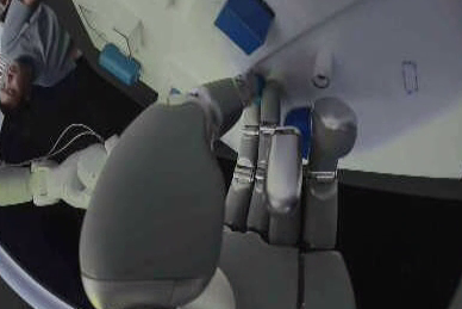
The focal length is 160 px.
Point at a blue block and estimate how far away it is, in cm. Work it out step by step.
Pixel: (245, 17)
Edges: (227, 1), (264, 36)
Apparent size = sqrt((264 - 227)^2 + (36 - 1)^2) = 51 px
Physical size: about 2.0 cm
Distance from the camera = focal length * physical size / apparent size = 160 * 2.0 / 51 = 6.3 cm
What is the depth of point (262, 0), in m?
0.061
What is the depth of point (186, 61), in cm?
14.9
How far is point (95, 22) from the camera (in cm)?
12.8
